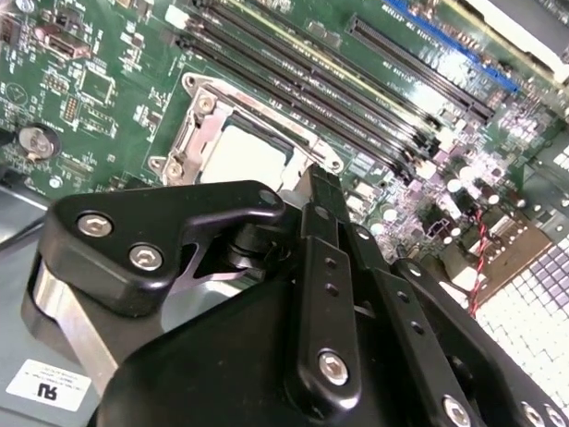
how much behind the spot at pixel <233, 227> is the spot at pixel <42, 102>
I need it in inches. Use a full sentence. The distance from the camera to the spot at pixel <42, 102> exceeds that to the spot at pixel <233, 227> by 4.0 inches.
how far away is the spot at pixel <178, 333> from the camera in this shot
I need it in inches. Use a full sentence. Looking through the camera, the spot at pixel <178, 333> is about 2.6 inches away.
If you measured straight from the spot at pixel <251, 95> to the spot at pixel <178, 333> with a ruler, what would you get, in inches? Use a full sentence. The direct distance between the spot at pixel <251, 95> and the spot at pixel <178, 333> works out to 6.2 inches.
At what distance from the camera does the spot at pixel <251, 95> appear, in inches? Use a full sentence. In camera coordinates, the spot at pixel <251, 95> has a depth of 7.8 inches.
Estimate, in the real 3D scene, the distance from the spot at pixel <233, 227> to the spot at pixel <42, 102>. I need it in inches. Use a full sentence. Between the spot at pixel <233, 227> and the spot at pixel <42, 102>, the distance is 6.8 inches.
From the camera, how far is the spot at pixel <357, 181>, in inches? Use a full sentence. The camera's distance to the spot at pixel <357, 181> comes out to 8.6 inches.
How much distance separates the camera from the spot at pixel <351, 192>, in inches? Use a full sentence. The picture puts the spot at pixel <351, 192> at a depth of 8.7 inches.
